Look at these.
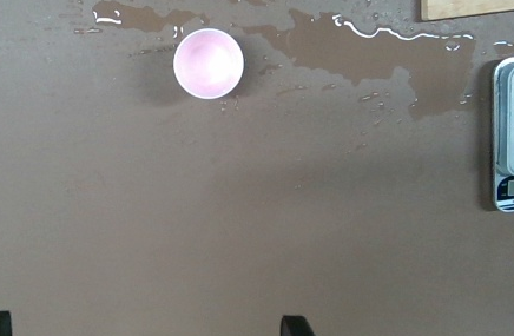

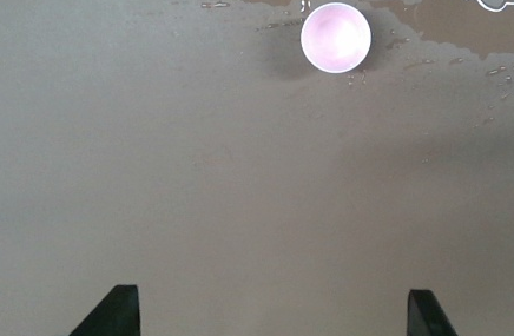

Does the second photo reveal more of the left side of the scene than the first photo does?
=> yes
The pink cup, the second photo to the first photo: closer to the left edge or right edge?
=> left edge
